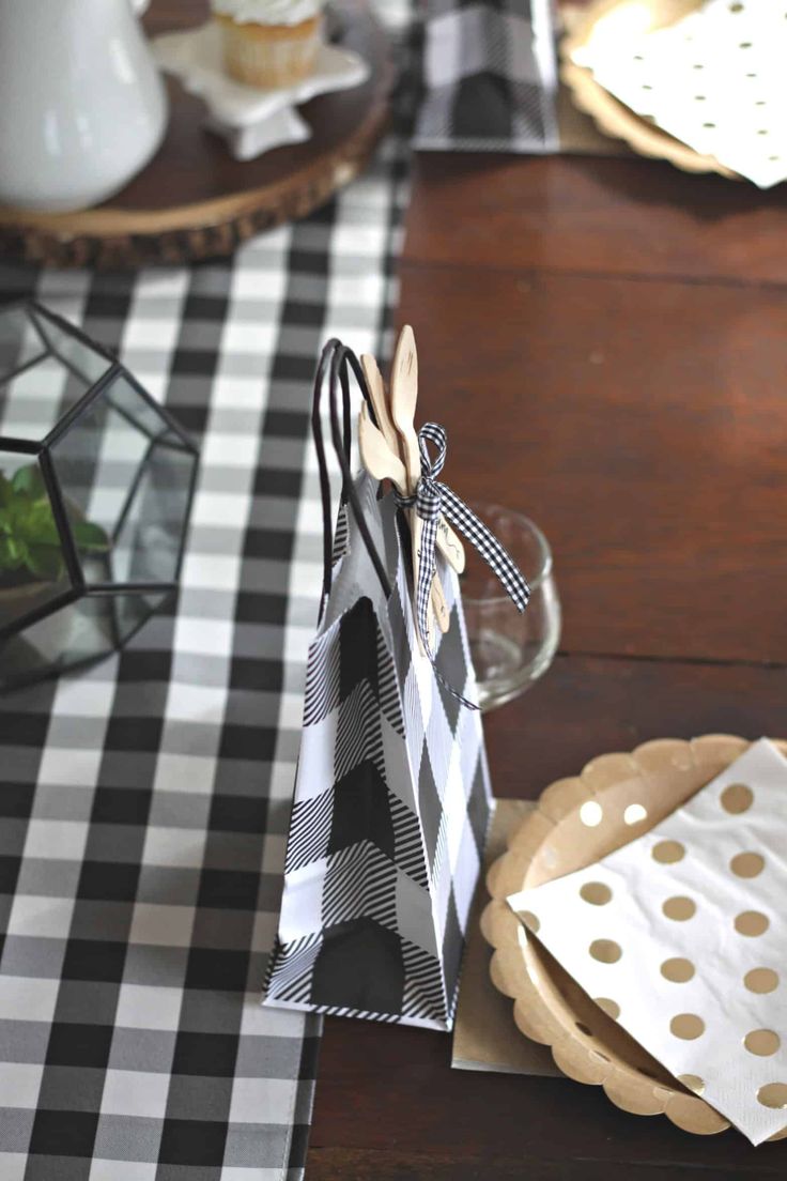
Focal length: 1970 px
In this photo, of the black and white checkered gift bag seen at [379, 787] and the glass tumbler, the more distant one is the glass tumbler.
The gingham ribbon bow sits seven hundred forty-nine millimetres from the camera.
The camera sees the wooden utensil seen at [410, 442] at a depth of seven hundred eleven millimetres.
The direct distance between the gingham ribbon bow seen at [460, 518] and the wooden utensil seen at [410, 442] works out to fifty millimetres.
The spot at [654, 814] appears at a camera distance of eight hundred fifty-six millimetres.
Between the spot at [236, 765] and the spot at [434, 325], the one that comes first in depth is the spot at [236, 765].
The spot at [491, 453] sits one thousand millimetres from the camera.
